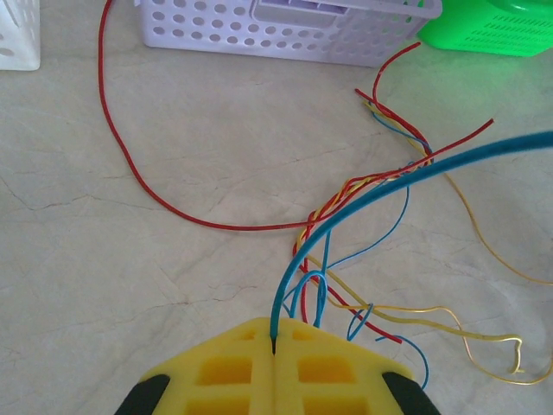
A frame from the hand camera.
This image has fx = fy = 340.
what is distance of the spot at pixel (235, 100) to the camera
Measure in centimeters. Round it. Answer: The spot at pixel (235, 100) sits about 30 centimeters away.
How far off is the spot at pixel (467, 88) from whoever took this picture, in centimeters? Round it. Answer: Somewhere near 39 centimeters.
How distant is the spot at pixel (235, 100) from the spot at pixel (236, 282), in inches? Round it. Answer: It comes to 6 inches.
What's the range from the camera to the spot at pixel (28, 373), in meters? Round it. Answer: Maybe 0.20 meters.
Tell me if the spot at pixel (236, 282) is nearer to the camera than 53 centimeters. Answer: Yes
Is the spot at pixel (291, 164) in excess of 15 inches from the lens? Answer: No
